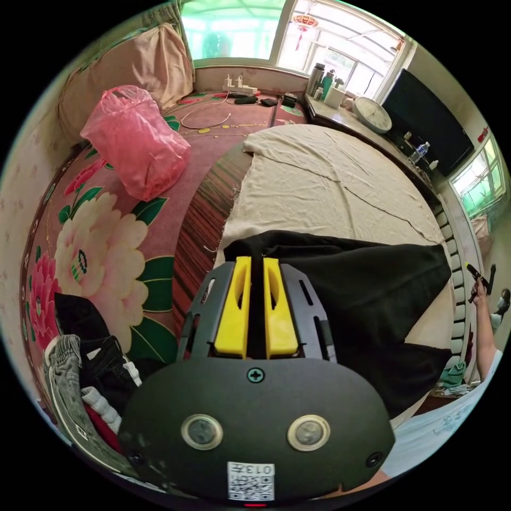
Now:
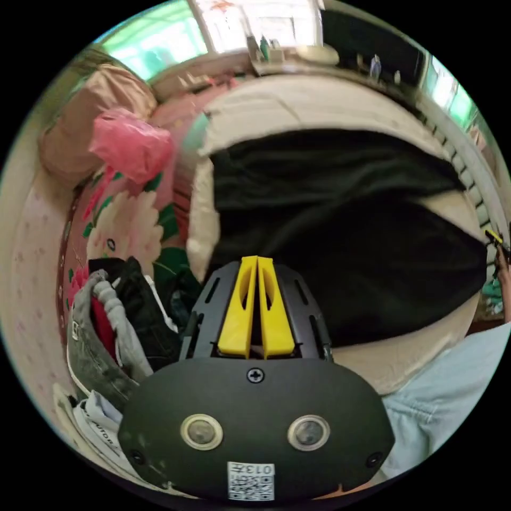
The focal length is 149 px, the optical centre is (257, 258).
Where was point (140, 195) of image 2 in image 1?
[127, 217]
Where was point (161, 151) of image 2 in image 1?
[169, 166]
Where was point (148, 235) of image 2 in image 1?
[127, 286]
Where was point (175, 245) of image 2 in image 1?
[161, 323]
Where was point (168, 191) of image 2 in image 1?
[162, 237]
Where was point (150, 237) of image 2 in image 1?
[130, 292]
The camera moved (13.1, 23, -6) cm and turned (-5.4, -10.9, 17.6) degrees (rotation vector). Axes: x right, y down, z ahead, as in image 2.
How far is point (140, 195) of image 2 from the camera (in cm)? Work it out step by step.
In image 1: (127, 217)
Lens distortion: too large to triangulate
Depth ≈ 52.2 cm
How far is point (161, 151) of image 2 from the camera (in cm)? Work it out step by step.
In image 1: (169, 166)
Lens distortion: too large to triangulate
Depth ≈ 49.1 cm
